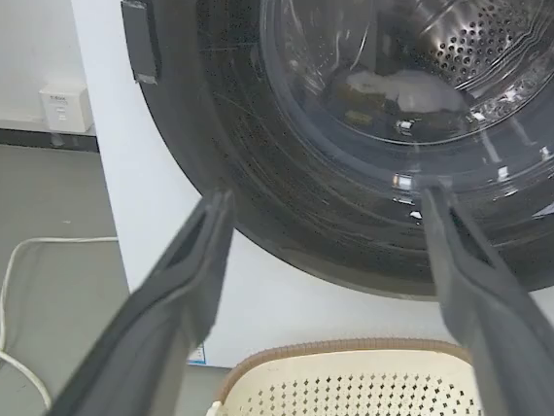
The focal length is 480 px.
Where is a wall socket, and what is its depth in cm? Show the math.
Location: (65, 107)
Edges: (61, 82), (71, 134)
Size in the image = sqrt((71 - 61)**2 + (134 - 82)**2) = 53 px
True size ~ 11.6 cm
Depth = focal length * true size / size in the image = 480 * 11.6 / 53 = 105.1 cm
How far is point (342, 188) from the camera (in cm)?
44.5
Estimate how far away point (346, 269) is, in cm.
45.7
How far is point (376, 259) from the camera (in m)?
0.450
